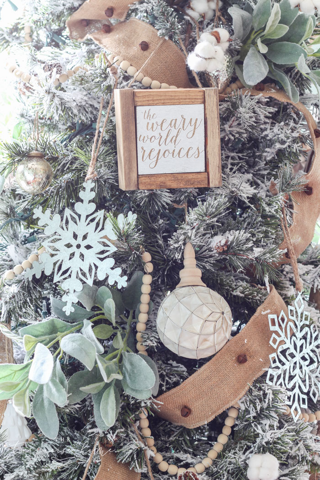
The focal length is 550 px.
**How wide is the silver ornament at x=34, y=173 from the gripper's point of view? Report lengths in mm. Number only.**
56

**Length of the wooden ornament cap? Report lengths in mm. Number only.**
59

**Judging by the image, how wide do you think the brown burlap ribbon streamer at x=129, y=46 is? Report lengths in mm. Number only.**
60

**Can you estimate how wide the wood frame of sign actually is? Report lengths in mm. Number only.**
133

